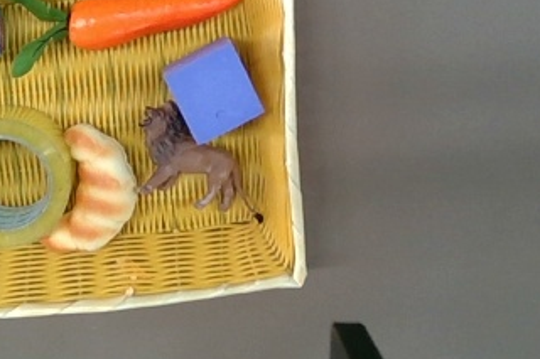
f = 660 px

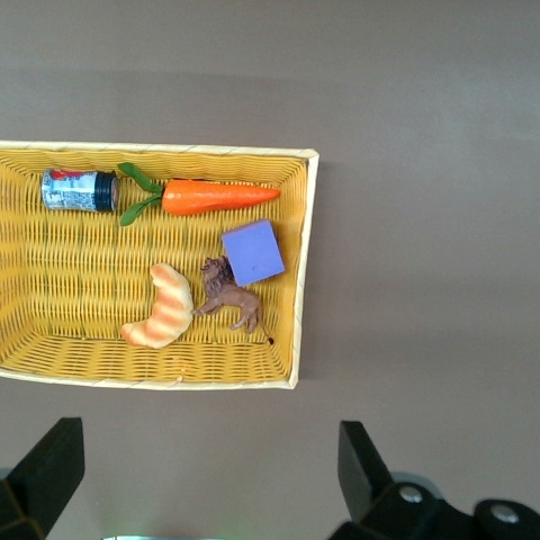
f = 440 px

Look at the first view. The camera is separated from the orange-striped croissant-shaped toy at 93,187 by 0.550 m.
